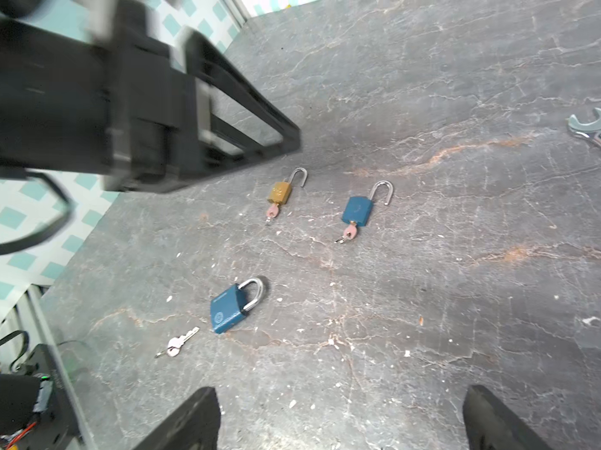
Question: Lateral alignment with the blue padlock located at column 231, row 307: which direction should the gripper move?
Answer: left

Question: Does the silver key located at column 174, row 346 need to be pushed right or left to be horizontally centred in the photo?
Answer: right

